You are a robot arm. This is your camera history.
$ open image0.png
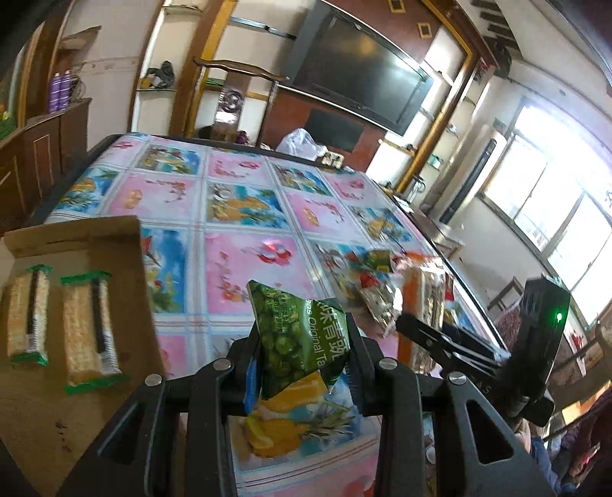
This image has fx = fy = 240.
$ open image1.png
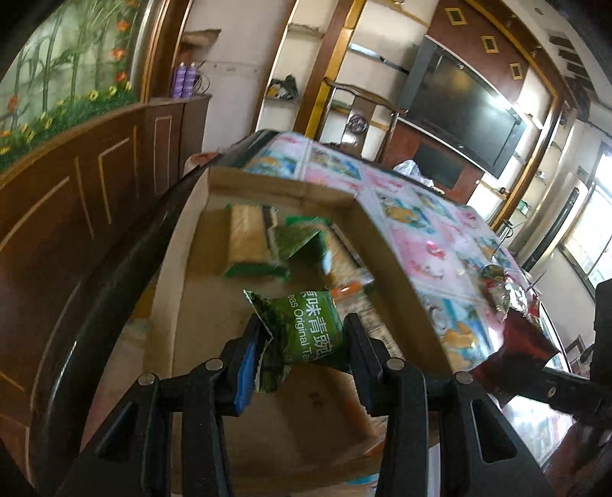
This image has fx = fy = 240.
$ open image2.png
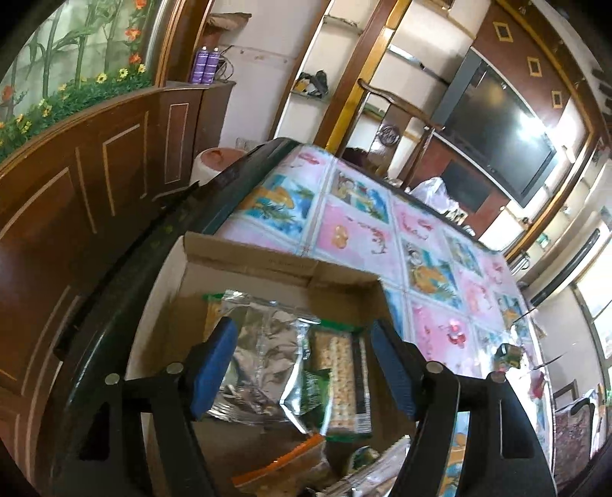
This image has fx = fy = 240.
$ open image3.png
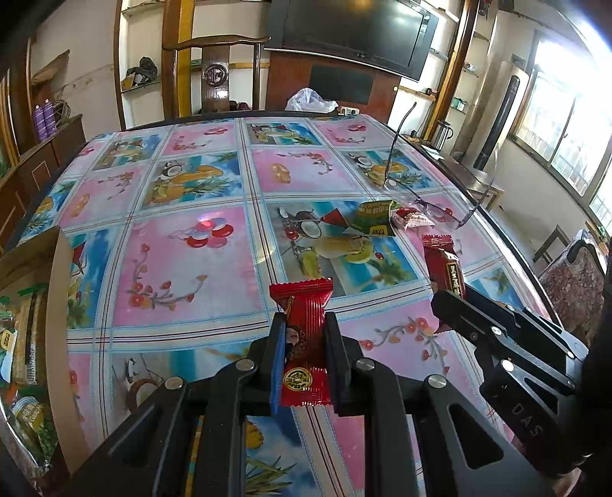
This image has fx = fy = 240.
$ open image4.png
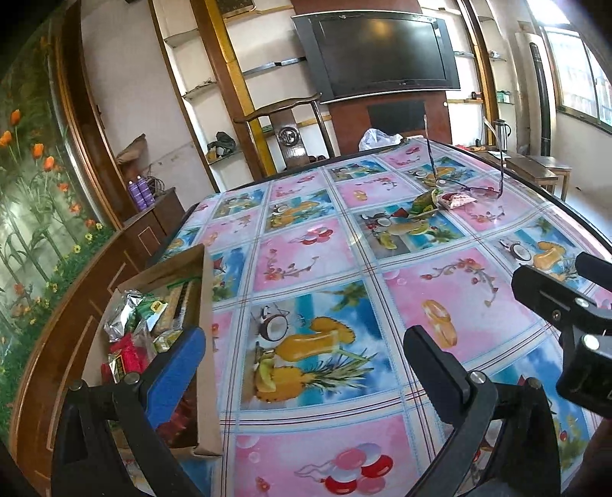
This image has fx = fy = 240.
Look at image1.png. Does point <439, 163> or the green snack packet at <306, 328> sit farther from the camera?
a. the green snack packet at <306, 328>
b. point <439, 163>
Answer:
b
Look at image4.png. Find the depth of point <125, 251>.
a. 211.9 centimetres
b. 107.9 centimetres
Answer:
b
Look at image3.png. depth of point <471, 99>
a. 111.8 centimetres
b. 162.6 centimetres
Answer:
b
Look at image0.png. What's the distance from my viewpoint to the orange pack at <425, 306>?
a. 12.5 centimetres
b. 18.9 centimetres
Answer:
b
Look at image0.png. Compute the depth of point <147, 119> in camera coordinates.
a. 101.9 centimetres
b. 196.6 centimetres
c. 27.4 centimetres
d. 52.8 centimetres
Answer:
a
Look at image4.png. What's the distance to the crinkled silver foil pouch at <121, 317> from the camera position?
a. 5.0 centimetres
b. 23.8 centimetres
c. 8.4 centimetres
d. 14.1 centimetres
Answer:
b
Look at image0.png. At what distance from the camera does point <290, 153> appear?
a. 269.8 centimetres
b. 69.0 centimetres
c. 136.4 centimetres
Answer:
c
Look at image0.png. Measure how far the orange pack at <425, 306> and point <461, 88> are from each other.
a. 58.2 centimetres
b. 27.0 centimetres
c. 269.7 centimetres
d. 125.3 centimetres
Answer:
c
